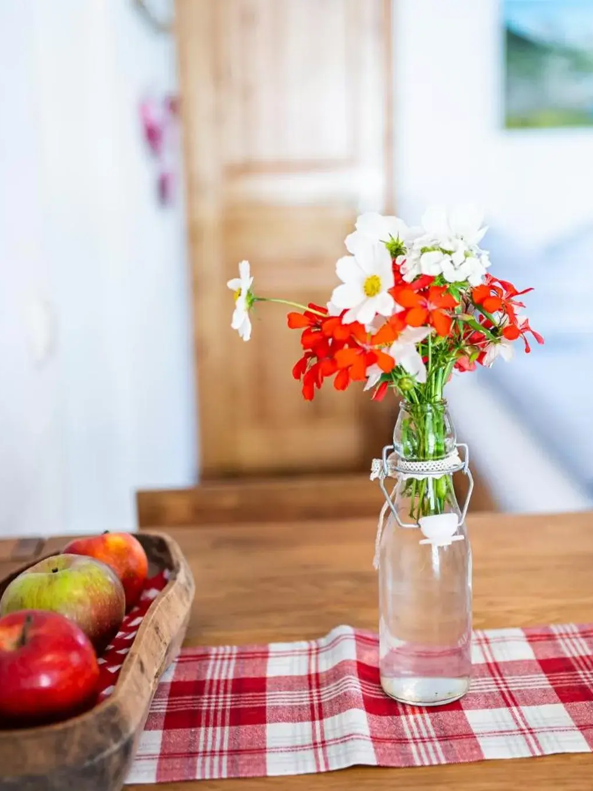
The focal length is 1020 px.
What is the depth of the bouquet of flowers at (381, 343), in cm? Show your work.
Opposite edges: (238, 273), (459, 467)
Physical size ≈ 24.3 cm
Apparent size = √((459 - 238)² + (467 - 273)²) = 294 px
Depth = focal length × physical size / apparent size = 1020 × 24.3 / 294 = 84.3 cm
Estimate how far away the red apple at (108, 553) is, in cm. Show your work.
Opposite edges: (72, 541), (138, 599)
Physical size ≈ 9.0 cm
Apparent size = √((138 - 72)² + (599 - 541)²) = 88 px
Depth = focal length × physical size / apparent size = 1020 × 9.0 / 88 = 104.3 cm
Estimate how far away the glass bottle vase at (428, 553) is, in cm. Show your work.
Opposite edges: (419, 406), (430, 705)
Physical size ≈ 26.7 cm
Apparent size = √((430 - 419)² + (705 - 406)²) = 299 px
Depth = focal length × physical size / apparent size = 1020 × 26.7 / 299 = 91.1 cm
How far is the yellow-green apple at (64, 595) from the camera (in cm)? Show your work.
Opposite edges: (10, 581), (122, 623)
Physical size ≈ 10.6 cm
Apparent size = √((122 - 10)² + (623 - 581)²) = 120 px
Depth = focal length × physical size / apparent size = 1020 × 10.6 / 120 = 90.1 cm
